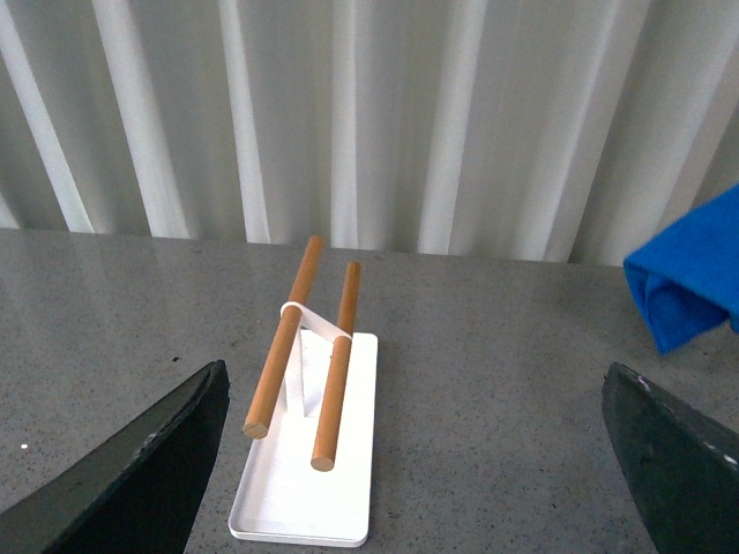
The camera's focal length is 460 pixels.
How far apart, point to point, are point 351,435 and point 303,396?
a. 5.8 cm
b. 8.3 cm
Answer: a.
Okay, how far behind point 363,380 does point 531,165 sit?
a. 34.1 cm
b. 18.8 cm
Answer: b.
what is distance between point 363,380 and point 531,165
a. 90.5 cm
b. 41.4 cm
Answer: b.
For this image, determine the depth of point 682,95.
a. 59.3 cm
b. 91.4 cm
c. 38.5 cm
Answer: a.
Say how far point 580,530 is from point 40,104.
a. 42.0 cm
b. 81.0 cm
Answer: b.
What's the range from the camera to point 303,396?
a. 132.2 cm
b. 63.2 cm
c. 43.7 cm
d. 91.4 cm
Answer: c.
Looking at this photo, what's the depth of point 351,435?
a. 21.3 cm
b. 42.6 cm
Answer: b.
